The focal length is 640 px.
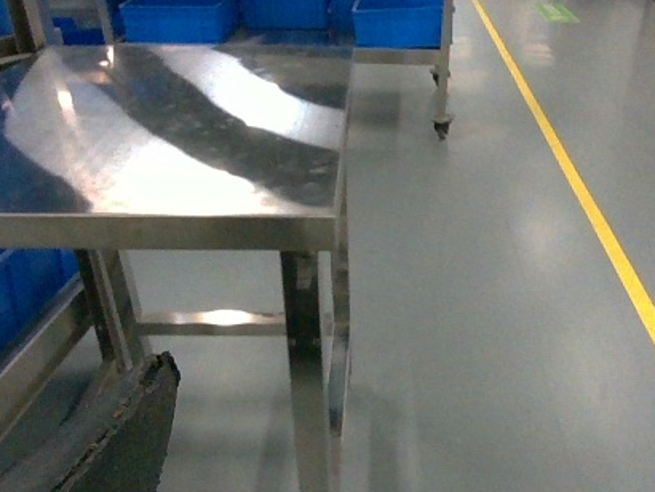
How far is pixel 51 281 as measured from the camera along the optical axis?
4.707 ft

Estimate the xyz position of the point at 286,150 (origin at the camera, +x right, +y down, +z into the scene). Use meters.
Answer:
(-0.045, -0.108, 0.731)

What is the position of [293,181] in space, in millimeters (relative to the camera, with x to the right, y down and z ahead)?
(-35, -67, 661)

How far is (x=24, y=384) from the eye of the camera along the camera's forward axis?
1234 millimetres

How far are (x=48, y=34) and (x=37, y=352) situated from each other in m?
0.594

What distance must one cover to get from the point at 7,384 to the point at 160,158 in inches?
27.21

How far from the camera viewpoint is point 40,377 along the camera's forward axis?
1286mm

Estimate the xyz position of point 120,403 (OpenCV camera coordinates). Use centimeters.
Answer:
(-2.7, 2.1, 8.6)

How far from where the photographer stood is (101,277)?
4.551ft

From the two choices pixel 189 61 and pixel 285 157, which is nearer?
pixel 285 157

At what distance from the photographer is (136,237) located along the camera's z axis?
2.017ft

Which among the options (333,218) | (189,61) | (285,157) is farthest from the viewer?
(189,61)

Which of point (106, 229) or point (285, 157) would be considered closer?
point (106, 229)

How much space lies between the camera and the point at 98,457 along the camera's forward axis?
77 millimetres

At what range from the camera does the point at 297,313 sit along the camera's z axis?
0.661m

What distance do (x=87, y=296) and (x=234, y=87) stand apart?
0.696 metres

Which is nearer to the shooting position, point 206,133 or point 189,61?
point 206,133

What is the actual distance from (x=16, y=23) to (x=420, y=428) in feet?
3.630

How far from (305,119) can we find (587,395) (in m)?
1.042

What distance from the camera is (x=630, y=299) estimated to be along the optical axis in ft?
5.856

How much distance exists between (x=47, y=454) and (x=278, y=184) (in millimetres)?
587

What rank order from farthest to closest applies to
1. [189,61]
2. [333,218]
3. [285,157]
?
[189,61] > [285,157] > [333,218]

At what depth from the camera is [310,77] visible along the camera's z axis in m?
0.987
